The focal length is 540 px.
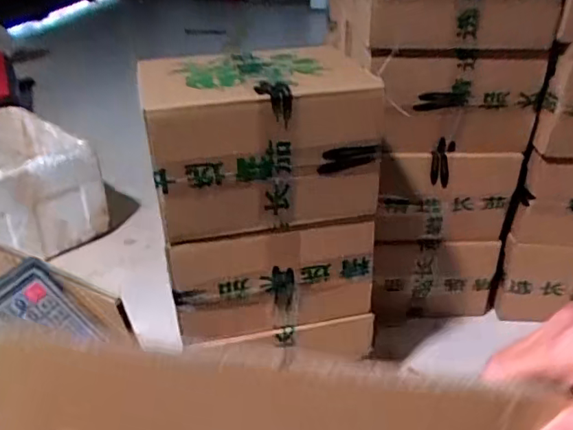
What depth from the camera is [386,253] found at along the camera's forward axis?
1.008m

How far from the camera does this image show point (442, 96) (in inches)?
34.71

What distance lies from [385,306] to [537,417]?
807 mm

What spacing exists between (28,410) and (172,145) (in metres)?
0.372

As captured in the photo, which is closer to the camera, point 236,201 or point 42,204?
point 236,201

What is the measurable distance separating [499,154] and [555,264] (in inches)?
9.32

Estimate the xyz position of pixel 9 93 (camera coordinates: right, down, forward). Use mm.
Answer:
(-984, -430, 1927)

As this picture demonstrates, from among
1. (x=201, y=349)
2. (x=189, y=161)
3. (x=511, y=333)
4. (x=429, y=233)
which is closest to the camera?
(x=189, y=161)

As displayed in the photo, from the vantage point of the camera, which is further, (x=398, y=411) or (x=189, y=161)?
(x=189, y=161)

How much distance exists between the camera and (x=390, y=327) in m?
1.090

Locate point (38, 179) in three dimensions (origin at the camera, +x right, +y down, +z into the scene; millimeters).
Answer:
(-532, -76, 1167)

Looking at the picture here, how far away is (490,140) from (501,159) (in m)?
0.045

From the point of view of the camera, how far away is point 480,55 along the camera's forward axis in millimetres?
839

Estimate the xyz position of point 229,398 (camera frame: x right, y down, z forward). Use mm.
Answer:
(-29, 95, 282)

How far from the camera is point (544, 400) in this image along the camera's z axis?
0.860 ft

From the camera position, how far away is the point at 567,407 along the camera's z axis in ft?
0.852

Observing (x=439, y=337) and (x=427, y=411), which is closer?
(x=427, y=411)

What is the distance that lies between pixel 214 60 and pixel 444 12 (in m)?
0.377

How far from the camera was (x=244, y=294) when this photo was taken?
761 millimetres

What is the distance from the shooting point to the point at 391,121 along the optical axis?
0.878 meters

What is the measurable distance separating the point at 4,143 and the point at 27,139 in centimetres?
6.0

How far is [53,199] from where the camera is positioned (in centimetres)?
121.2

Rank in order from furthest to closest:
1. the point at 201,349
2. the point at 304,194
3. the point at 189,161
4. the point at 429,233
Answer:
the point at 429,233
the point at 201,349
the point at 304,194
the point at 189,161
